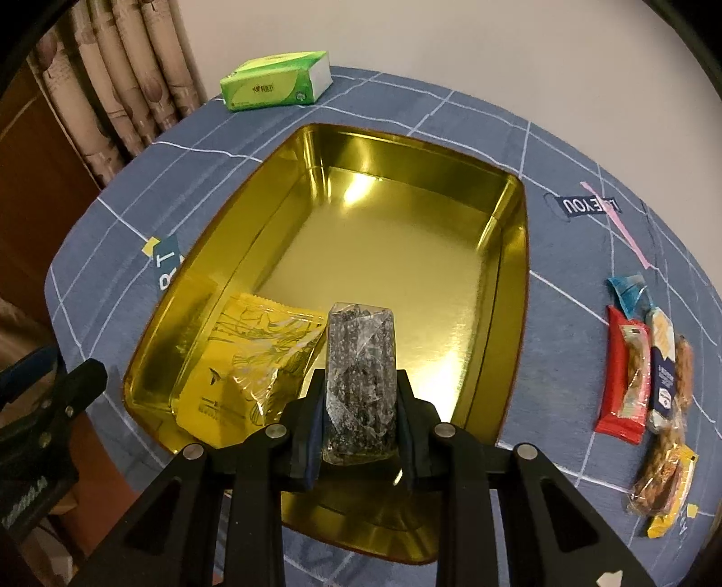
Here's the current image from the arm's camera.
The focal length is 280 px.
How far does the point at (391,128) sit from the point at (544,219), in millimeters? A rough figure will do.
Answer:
185 mm
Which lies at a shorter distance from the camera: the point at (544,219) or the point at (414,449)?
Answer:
the point at (414,449)
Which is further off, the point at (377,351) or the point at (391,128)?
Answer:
the point at (391,128)
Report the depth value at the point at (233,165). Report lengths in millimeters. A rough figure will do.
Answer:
235 mm
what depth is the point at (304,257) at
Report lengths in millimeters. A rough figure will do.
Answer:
188 mm
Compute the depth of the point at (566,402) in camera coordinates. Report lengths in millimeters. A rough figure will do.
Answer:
143 mm
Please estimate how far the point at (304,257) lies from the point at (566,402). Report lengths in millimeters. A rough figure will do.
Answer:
209 mm
